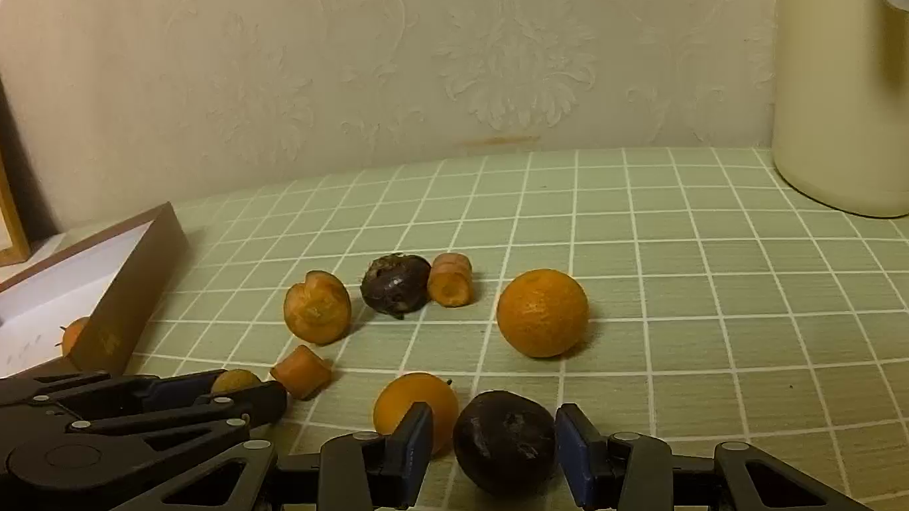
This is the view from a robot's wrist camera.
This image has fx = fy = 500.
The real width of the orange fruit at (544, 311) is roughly 4 centimeters.
